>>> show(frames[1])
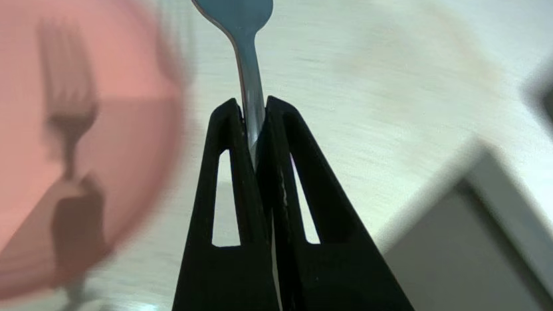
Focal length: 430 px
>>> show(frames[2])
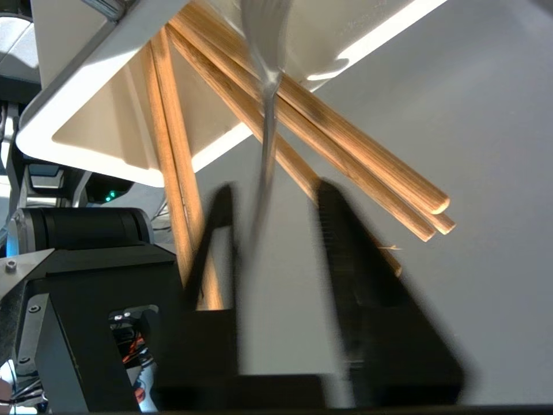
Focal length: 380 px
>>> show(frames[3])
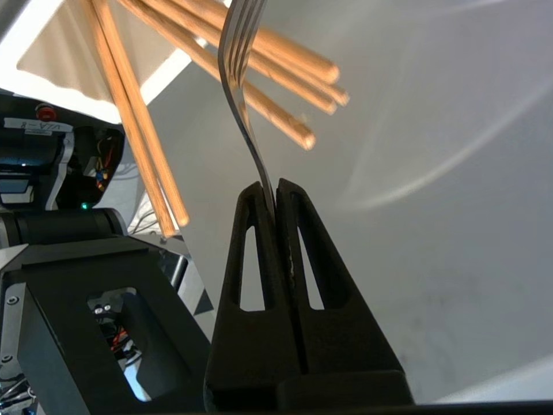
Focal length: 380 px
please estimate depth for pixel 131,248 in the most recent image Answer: It's roughly 49.6 centimeters from the lens.
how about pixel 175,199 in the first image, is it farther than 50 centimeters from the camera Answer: no
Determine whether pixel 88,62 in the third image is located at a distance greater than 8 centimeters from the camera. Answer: yes
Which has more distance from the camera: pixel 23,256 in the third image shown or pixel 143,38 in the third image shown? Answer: pixel 23,256 in the third image shown
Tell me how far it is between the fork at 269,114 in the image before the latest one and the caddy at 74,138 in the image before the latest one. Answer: Just about 7.2 centimeters.
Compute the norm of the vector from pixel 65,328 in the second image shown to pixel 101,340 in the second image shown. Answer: About 3.6 centimeters apart.
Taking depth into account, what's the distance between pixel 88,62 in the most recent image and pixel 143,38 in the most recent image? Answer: Somewhere around 3.0 centimeters.
